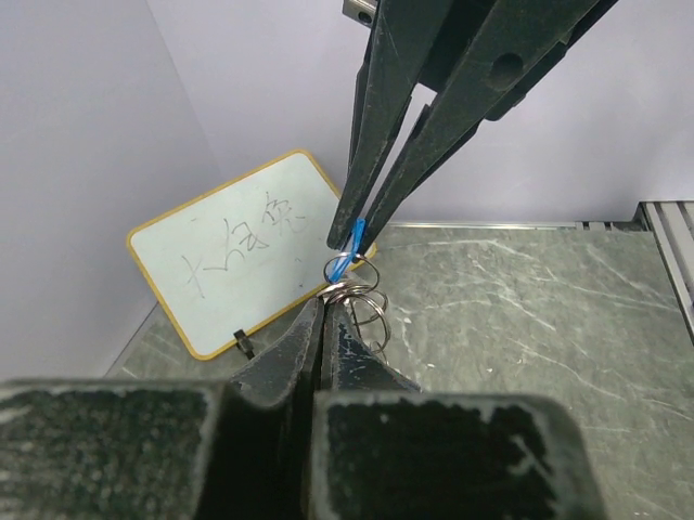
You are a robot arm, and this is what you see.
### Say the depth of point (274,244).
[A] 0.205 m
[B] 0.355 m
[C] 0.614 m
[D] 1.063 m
[C] 0.614 m

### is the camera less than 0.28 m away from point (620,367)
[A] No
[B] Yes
[A] No

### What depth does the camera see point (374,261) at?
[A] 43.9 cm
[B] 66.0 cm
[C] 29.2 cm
[B] 66.0 cm

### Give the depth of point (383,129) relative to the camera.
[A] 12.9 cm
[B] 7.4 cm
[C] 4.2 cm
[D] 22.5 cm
[A] 12.9 cm

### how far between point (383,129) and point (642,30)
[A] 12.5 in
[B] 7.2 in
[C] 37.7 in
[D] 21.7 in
[D] 21.7 in

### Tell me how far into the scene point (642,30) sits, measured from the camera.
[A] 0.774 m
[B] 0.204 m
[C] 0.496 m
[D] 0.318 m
[C] 0.496 m

